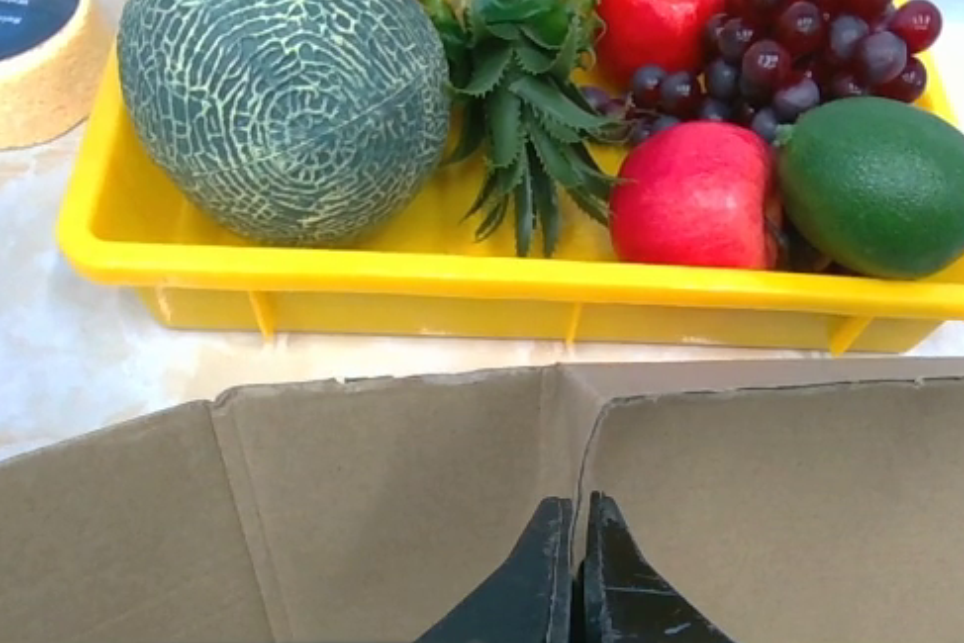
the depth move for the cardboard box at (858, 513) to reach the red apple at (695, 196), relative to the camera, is farther
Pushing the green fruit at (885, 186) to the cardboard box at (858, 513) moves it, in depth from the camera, closer
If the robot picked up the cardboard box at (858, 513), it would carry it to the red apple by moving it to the left in the frame.
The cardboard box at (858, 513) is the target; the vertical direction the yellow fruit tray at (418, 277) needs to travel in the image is down.
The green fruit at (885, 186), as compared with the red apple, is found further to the right in the image.
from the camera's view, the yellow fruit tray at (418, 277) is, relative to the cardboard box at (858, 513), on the left.
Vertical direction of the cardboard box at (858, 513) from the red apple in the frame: down
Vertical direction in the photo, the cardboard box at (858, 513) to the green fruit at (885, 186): up.
